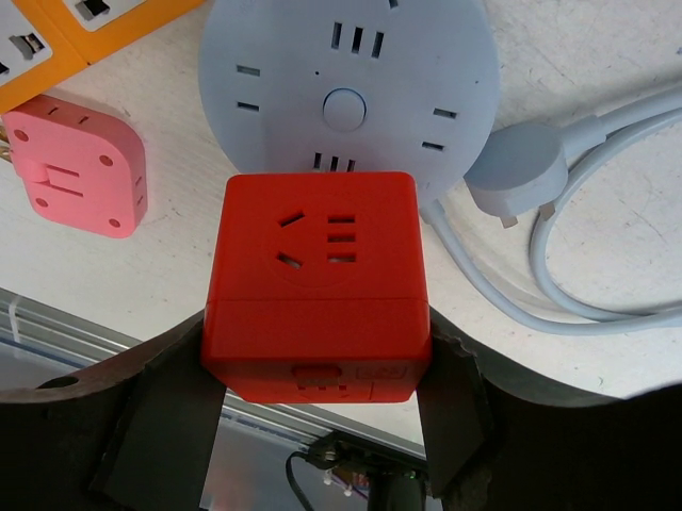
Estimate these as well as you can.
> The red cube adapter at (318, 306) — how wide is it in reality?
I'd estimate 5.7 centimeters.
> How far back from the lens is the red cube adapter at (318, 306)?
10.8 centimeters.
